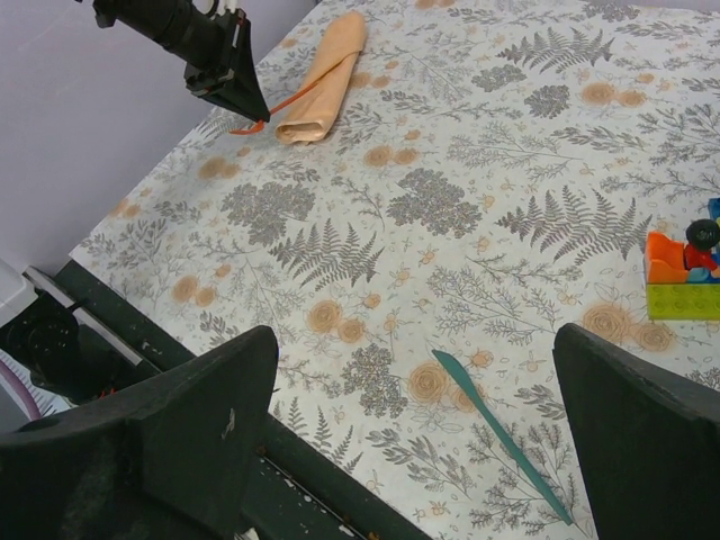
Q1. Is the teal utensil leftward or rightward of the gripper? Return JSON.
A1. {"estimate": "right"}

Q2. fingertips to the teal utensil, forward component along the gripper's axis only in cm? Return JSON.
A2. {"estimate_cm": 14.7}

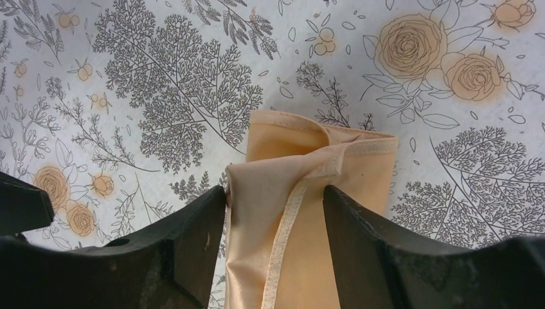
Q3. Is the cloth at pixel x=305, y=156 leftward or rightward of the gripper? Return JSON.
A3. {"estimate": "right"}

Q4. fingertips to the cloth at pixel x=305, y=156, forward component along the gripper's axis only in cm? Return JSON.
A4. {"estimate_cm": 0.9}

